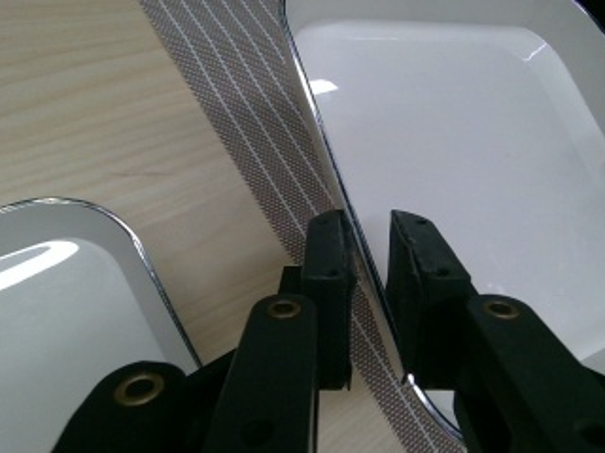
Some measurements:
Check whether the distance from the camera to the point at (420,184) is below 20 cm. (Y/N) Y
Tell me the distance from the viewpoint to the point at (388,161). About 14.0 cm
Say the depth of the point at (188,282). About 18.2 cm
Is it the point at (123,85) or the point at (577,291) that's farther from the camera? The point at (123,85)
Could you tell me how far apart the point at (420,184) and the point at (577,291) really are? About 7.4 cm
From the camera's viewpoint, is the point at (354,242) closer in than the point at (441,340)? (Y/N) N
